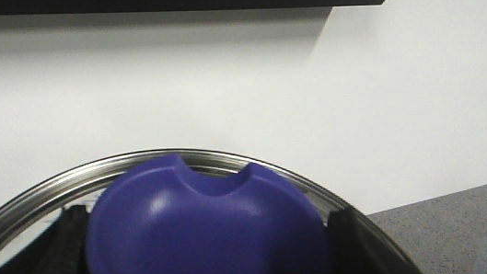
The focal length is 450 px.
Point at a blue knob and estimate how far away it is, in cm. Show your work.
Location: (205, 262)
Opposite edges: (86, 241), (328, 269)
Size in the image = √((328 - 86)² + (269 - 241)²) = 244 px
Actual size ≈ 5.7 cm
Depth = focal length × actual size / size in the image = 450 × 5.7 / 244 = 10.5 cm
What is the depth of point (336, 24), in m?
0.484
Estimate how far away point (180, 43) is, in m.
0.418
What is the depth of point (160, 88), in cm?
42.7
